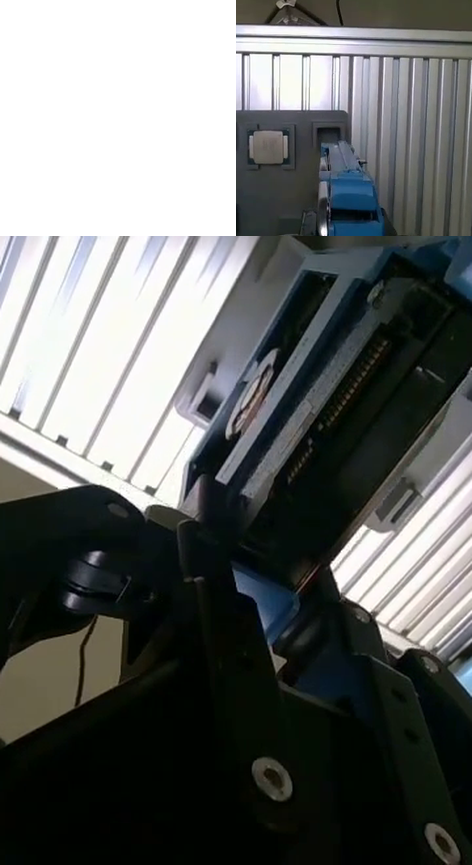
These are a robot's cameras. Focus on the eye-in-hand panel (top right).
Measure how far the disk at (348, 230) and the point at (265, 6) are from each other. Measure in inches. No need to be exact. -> 45 in
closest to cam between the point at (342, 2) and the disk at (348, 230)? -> The disk at (348, 230)
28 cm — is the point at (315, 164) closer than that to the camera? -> No
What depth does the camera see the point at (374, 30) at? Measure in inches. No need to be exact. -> 17 in
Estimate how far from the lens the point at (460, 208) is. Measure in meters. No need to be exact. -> 0.45 m
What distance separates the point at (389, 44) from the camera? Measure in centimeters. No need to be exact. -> 43 cm
